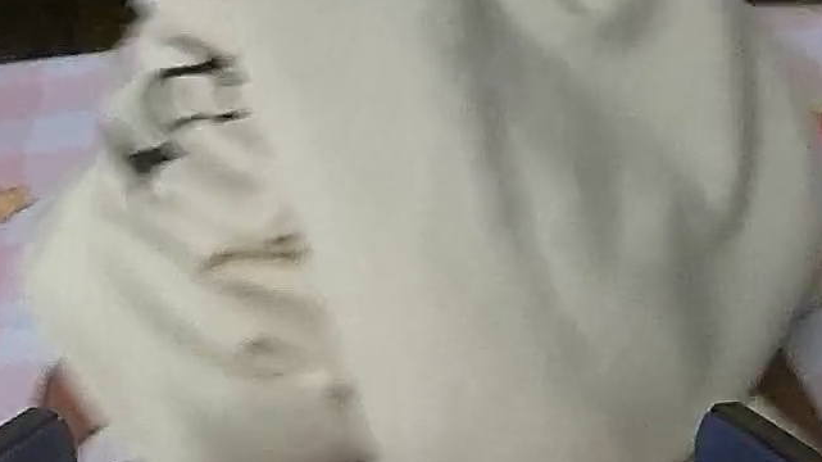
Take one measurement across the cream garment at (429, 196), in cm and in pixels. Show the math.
Actual size ~ 16.1 cm
Endpoints: (119, 93), (790, 317)
Size in the image = sqrt((790 - 119)**2 + (317 - 93)**2) = 707 px
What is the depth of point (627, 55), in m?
0.217
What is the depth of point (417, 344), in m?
0.169
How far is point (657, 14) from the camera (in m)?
0.225
